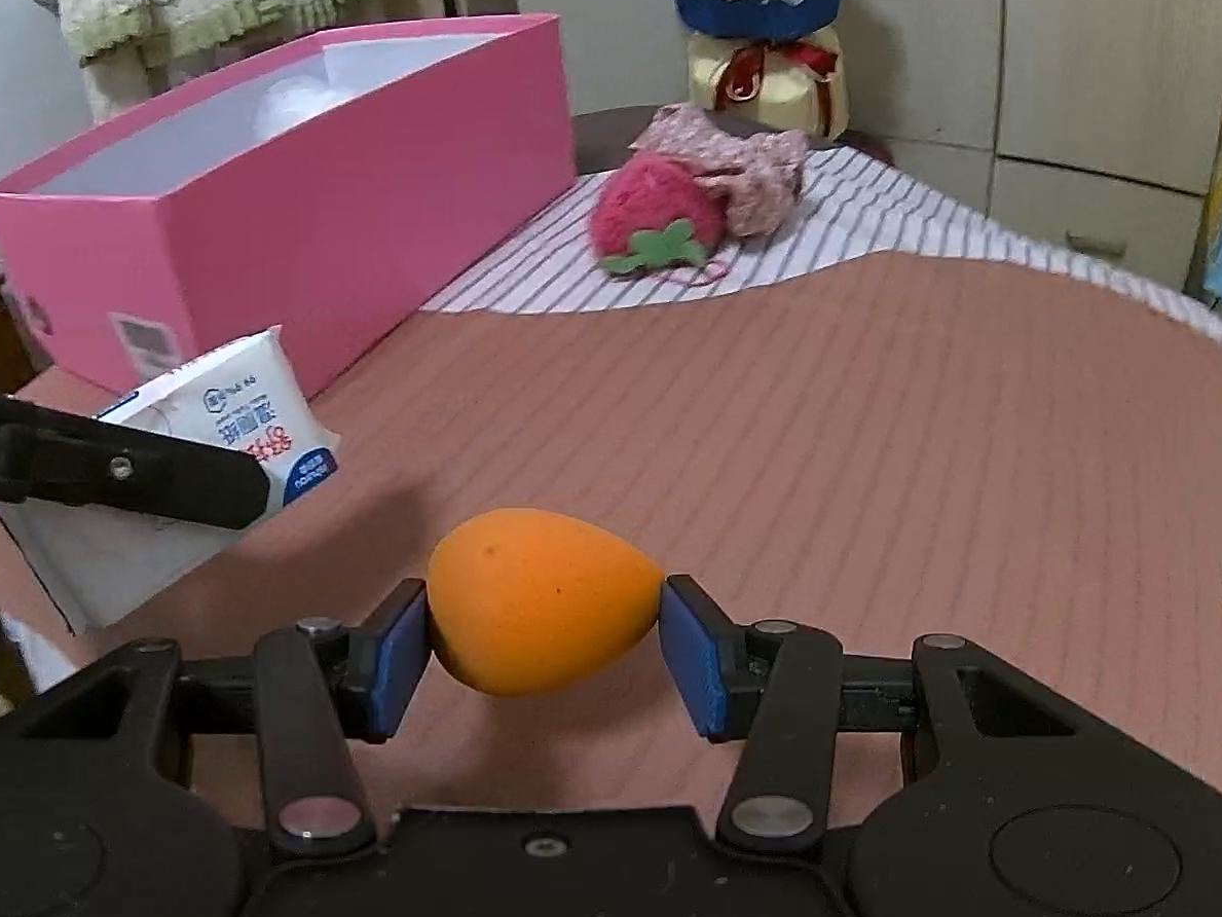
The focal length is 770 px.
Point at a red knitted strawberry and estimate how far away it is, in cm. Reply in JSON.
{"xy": [653, 216], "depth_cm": 34.2}
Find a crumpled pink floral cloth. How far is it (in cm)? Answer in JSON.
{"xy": [739, 159], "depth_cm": 32.6}
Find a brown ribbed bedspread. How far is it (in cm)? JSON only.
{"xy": [892, 438], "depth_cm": 25.6}
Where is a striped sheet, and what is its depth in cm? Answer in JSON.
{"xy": [873, 221], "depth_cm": 38.9}
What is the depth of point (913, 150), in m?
0.930
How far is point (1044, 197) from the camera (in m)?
0.875
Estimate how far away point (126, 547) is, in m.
0.162
